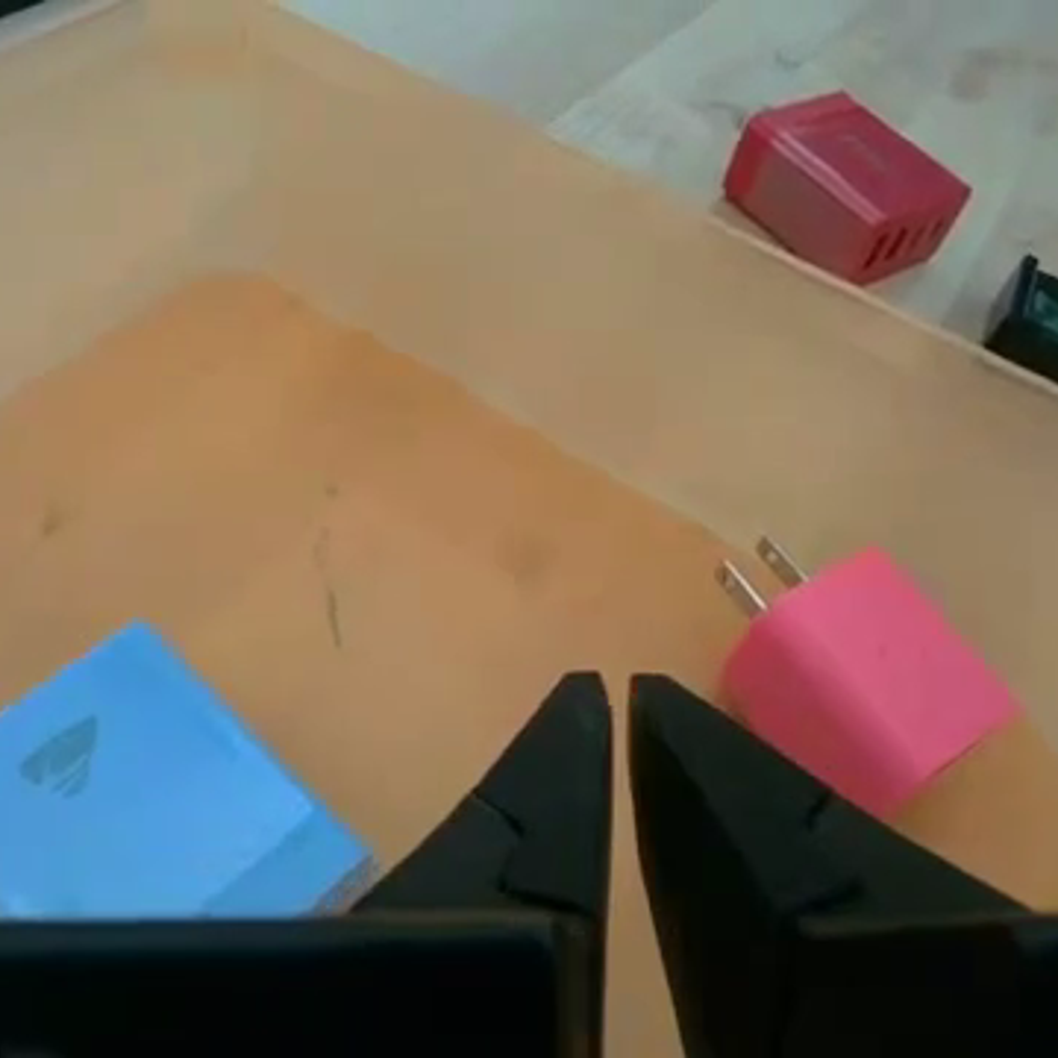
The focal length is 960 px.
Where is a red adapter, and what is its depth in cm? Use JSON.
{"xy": [830, 177], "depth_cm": 27.1}
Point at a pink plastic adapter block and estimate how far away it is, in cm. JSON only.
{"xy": [862, 689], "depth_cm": 16.2}
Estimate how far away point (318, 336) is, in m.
0.24
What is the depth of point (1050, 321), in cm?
26.5
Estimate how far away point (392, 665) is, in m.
0.19
